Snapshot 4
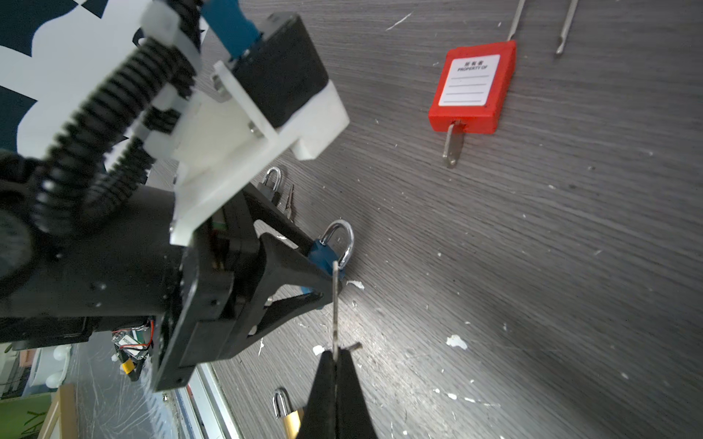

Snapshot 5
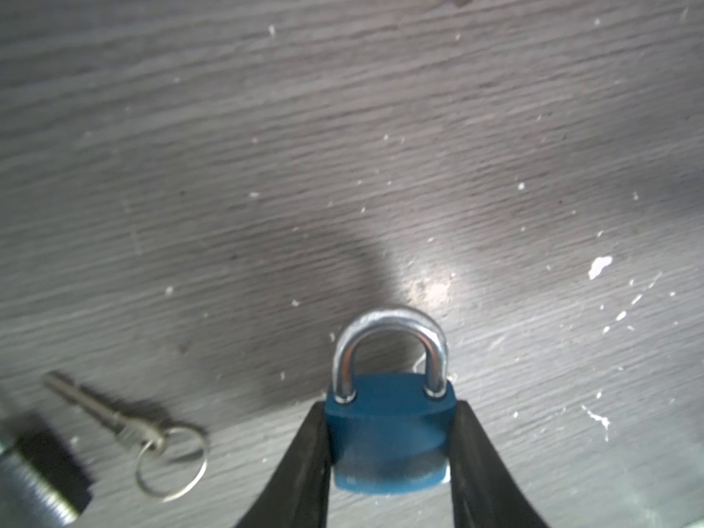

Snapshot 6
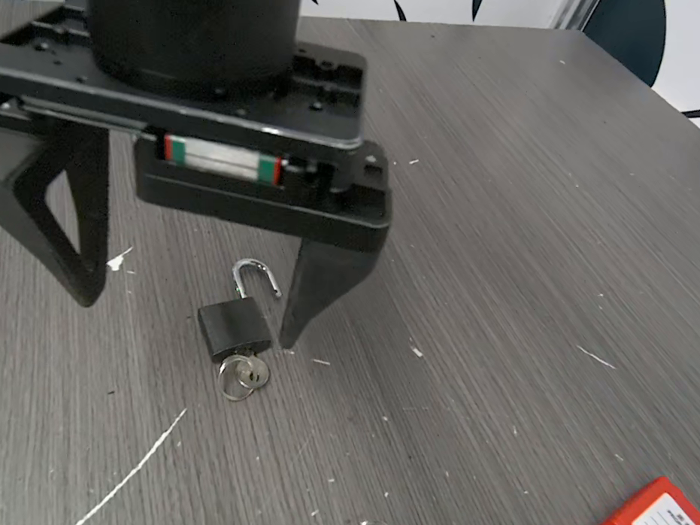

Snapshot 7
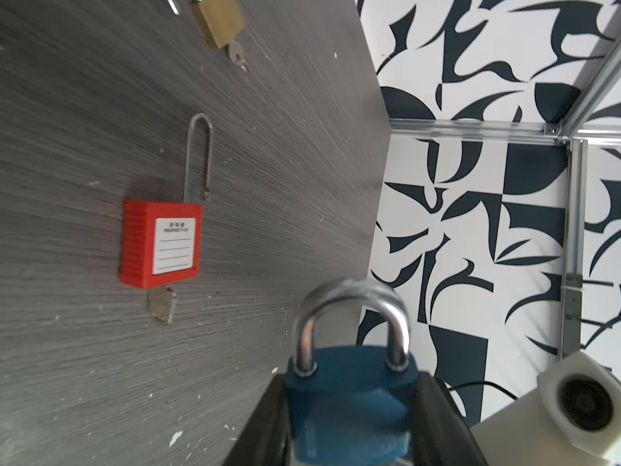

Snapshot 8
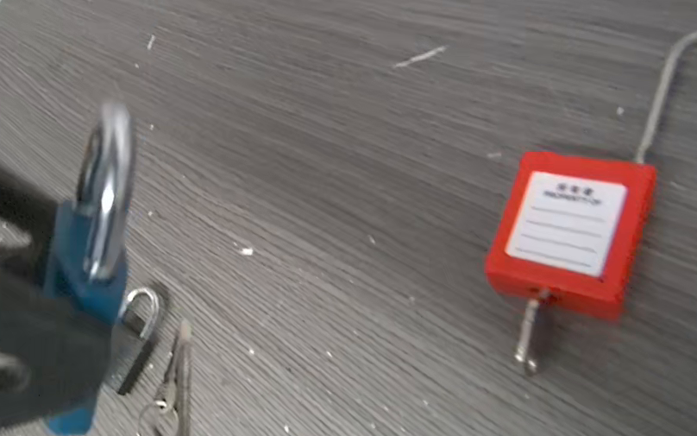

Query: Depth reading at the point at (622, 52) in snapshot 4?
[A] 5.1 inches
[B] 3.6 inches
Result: A
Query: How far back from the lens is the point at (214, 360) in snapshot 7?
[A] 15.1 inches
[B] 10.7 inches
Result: B
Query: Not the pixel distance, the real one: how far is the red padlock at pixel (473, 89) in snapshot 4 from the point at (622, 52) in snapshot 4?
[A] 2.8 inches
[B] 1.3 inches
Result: A
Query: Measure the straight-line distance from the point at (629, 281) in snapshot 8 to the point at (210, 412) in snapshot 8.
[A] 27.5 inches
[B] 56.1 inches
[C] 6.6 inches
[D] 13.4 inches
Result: C
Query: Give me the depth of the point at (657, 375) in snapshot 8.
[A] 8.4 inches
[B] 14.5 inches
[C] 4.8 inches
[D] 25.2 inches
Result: A
